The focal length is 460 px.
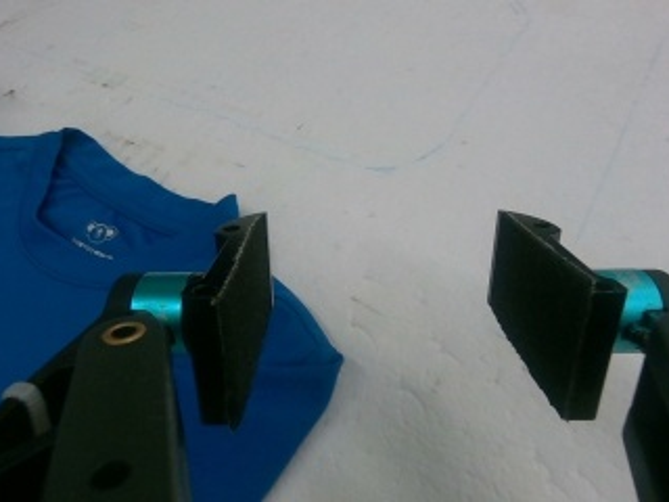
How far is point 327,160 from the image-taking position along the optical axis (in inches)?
8.97

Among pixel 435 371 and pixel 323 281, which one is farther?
pixel 323 281

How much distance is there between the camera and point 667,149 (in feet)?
0.655

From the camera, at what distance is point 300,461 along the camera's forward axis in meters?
0.147

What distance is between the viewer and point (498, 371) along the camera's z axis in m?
0.154

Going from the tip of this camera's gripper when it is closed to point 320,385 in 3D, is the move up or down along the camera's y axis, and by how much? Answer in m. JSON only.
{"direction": "down", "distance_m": 0.039}

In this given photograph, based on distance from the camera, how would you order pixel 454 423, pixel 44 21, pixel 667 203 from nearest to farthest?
pixel 454 423, pixel 667 203, pixel 44 21

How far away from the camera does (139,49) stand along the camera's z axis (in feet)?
1.082

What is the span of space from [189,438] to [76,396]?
0.100 m

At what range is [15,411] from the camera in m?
0.064

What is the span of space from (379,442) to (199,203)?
0.444ft

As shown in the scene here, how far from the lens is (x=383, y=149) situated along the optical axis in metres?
0.227

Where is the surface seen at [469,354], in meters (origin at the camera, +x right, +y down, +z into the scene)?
(0.047, 0.036, 0.159)

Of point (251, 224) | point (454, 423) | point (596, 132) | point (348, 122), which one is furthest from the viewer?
point (348, 122)

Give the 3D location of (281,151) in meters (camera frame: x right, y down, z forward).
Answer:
(-0.028, -0.052, 0.237)

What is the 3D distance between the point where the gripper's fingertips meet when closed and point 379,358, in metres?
0.060

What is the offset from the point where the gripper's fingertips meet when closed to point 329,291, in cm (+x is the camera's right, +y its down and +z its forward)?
(-1.1, 1.0, 7.1)

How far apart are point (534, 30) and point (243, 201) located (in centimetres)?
20.2

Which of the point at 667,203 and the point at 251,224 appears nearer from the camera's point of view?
the point at 251,224

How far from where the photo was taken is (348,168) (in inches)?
8.75

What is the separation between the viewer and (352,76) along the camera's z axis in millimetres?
268

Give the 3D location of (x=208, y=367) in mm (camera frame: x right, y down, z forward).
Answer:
(-21, 20, 77)

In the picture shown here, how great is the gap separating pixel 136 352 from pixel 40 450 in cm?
1.6

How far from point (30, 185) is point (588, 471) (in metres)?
0.279

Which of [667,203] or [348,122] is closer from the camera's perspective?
[667,203]

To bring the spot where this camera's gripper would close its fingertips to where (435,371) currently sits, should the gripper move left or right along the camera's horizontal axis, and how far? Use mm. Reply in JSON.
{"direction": "right", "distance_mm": 26}

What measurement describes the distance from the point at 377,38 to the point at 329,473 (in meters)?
0.253
